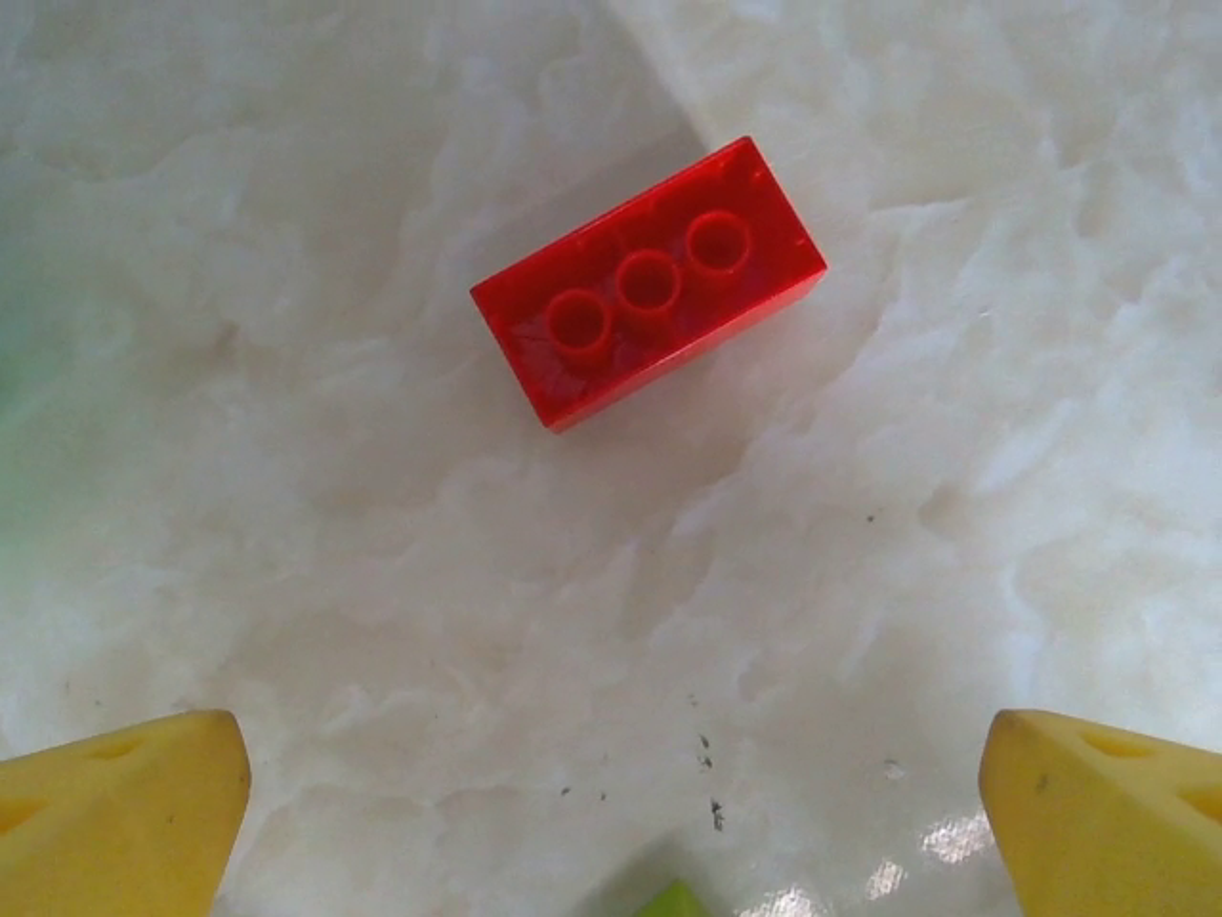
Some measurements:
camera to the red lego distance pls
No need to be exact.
Around 151 mm.
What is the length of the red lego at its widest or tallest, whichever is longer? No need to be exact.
Around 63 mm.
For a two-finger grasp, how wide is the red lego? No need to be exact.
Around 33 mm.
